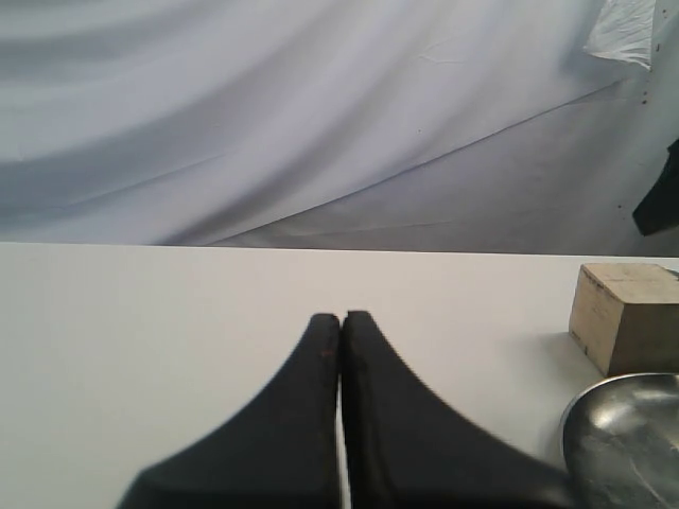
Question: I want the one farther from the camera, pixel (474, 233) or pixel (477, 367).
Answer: Pixel (474, 233)

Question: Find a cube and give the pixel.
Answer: (627, 319)

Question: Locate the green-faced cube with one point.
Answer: This photo doesn't show any green-faced cube.

